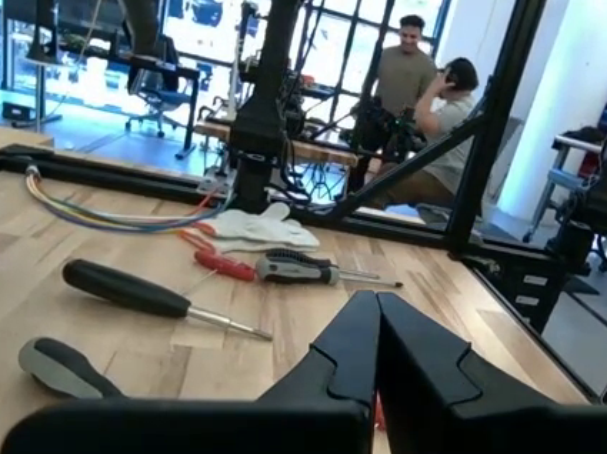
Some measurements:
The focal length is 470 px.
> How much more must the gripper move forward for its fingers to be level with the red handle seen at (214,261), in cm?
Roughly 39.4 cm
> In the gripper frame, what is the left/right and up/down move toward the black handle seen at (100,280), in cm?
Left by 21.8 cm / down by 12.4 cm
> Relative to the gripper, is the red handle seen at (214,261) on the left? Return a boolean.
True
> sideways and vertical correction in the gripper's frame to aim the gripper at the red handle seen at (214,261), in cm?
Left by 14.6 cm / down by 15.5 cm
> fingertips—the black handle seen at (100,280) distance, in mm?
Roughly 374 mm
